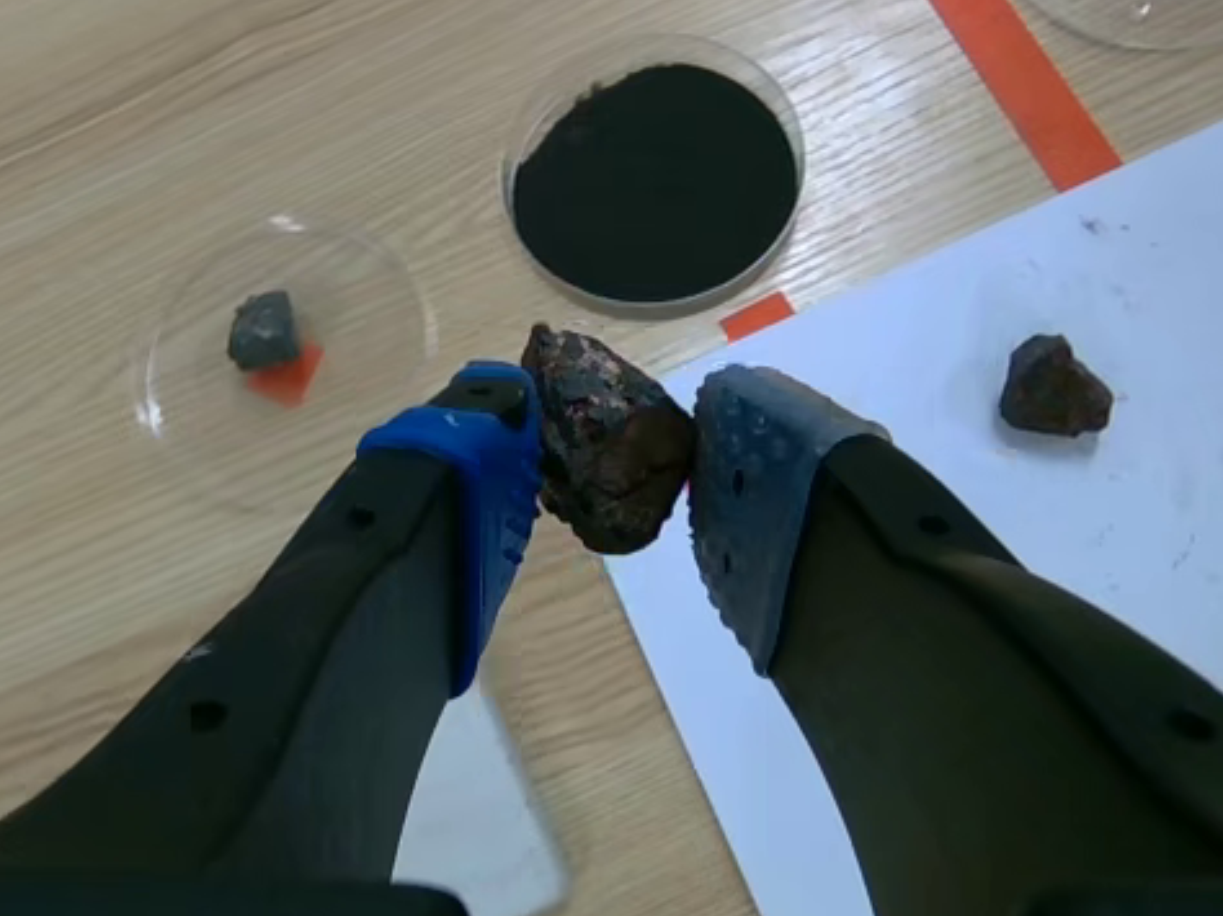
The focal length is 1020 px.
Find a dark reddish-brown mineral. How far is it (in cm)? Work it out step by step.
Pixel: (1051, 393)
Endpoints: (1009, 374), (1112, 400)
Span in the image = √((1112 - 1009)² + (400 - 374)²) = 106 px
Physical span ≈ 2.6 cm
Depth = focal length × physical span / span in the image = 1020 × 2.6 / 106 = 25.0 cm
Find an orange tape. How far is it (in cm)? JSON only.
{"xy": [1012, 60], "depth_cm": 29.7}
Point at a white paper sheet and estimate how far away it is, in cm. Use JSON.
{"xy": [1188, 272], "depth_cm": 27.2}
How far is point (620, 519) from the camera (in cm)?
14.6
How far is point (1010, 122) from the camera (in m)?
0.292
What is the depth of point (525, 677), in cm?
27.0
